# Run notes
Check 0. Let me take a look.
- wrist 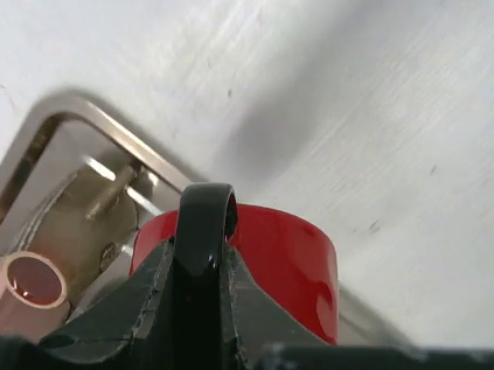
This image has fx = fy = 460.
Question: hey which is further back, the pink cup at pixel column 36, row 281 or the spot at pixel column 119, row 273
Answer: spot at pixel column 119, row 273

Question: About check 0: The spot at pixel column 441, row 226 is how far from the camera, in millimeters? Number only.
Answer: 303

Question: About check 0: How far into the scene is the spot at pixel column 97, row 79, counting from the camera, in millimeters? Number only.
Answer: 292

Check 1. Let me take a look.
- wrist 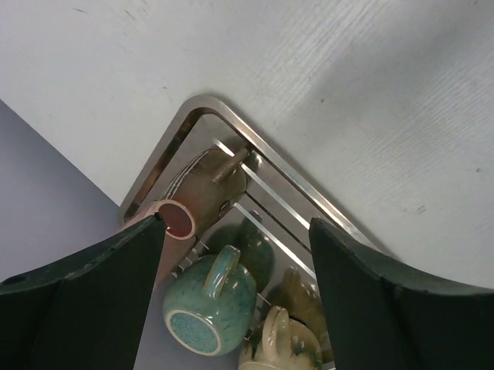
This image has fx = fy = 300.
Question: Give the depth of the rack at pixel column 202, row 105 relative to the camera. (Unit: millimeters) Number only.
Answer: 287

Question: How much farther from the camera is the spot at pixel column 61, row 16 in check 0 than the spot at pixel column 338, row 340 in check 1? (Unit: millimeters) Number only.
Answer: 176

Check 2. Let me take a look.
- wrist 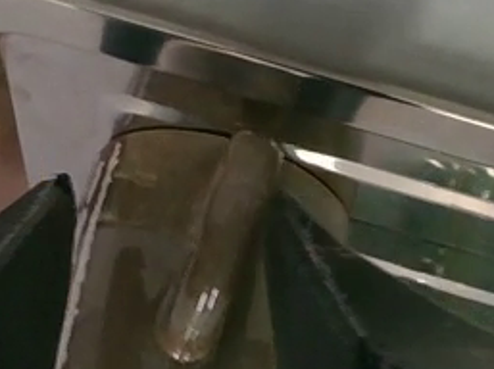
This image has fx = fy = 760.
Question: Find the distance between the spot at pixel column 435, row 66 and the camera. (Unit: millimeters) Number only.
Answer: 130

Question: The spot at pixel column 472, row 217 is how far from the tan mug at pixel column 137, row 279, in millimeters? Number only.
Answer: 74

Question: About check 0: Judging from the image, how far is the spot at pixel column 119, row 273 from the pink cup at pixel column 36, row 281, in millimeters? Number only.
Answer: 103

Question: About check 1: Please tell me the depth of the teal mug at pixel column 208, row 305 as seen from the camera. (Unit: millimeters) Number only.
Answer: 316

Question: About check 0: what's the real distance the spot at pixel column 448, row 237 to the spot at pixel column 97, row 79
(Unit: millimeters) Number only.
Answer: 249

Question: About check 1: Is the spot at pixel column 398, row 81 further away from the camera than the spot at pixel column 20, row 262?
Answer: Nope

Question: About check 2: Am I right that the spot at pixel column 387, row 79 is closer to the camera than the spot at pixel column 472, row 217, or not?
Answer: Yep

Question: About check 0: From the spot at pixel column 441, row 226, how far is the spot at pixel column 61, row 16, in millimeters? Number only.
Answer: 274

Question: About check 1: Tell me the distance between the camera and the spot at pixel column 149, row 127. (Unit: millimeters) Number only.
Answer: 336

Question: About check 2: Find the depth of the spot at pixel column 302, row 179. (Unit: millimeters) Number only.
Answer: 167

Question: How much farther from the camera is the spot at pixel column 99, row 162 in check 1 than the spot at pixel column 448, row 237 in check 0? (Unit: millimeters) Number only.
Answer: 88

